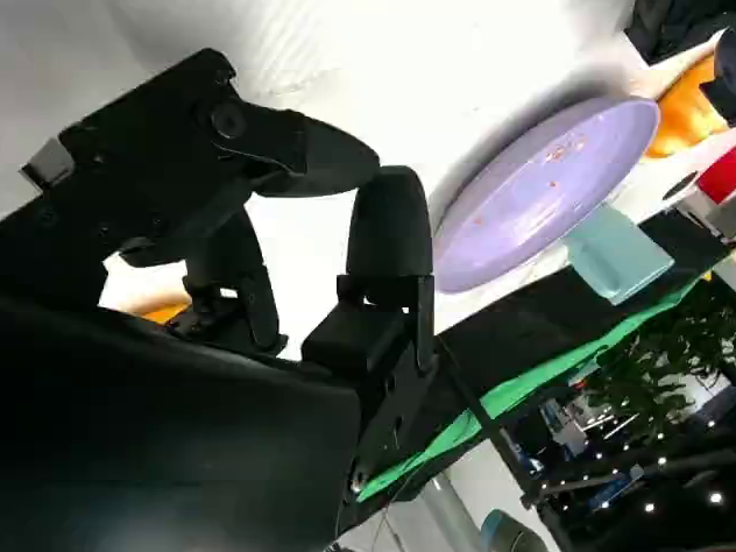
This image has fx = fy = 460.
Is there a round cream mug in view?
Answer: no
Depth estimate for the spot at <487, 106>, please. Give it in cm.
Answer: 24.1 centimeters
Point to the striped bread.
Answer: I don't see the striped bread anywhere in the frame.
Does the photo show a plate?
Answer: yes
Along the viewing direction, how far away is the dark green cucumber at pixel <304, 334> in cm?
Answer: I don't see a dark green cucumber.
